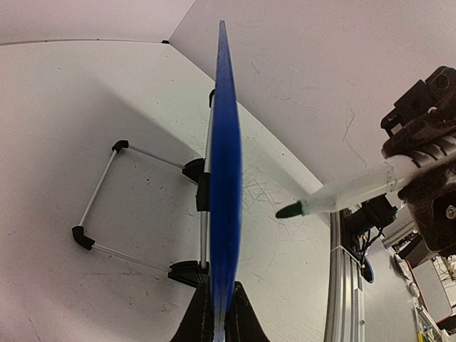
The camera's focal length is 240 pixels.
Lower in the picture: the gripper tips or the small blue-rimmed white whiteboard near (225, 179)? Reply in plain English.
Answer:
In the picture, the gripper tips appear lower than the small blue-rimmed white whiteboard near (225, 179).
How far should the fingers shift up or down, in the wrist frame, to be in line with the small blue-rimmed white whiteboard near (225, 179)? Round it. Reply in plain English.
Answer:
From the hand camera's perspective, the small blue-rimmed white whiteboard near (225, 179) is offset from the gripper centerline by 6 cm up.
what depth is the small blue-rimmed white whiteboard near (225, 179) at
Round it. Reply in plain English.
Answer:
From the look of it, the small blue-rimmed white whiteboard near (225, 179) is 5 cm from the camera.
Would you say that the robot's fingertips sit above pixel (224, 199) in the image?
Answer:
No.
